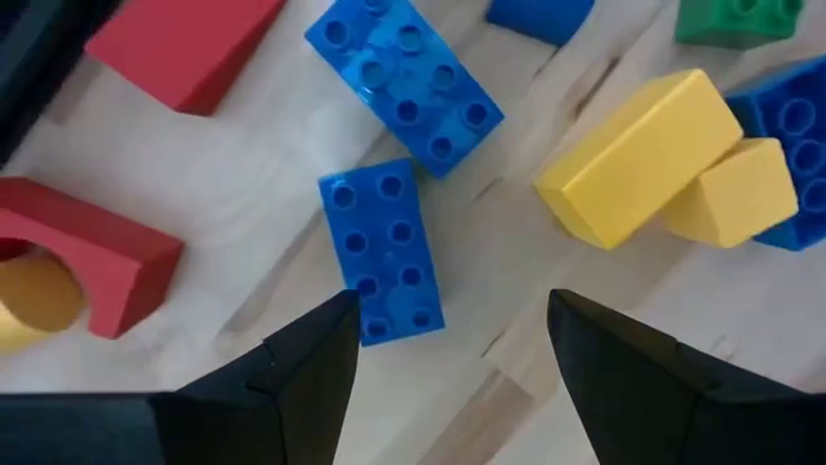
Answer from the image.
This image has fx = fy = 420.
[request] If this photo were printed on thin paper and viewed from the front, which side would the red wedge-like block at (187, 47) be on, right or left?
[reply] Left
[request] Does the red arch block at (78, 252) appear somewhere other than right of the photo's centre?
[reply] Yes
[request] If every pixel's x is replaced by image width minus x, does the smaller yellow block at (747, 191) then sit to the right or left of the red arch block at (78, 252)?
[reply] Left
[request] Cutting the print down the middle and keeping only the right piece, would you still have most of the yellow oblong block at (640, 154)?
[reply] Yes
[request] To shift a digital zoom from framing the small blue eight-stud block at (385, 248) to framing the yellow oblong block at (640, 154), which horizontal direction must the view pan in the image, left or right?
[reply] Right
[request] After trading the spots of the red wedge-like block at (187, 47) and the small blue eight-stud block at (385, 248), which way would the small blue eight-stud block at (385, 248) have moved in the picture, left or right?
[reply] Left
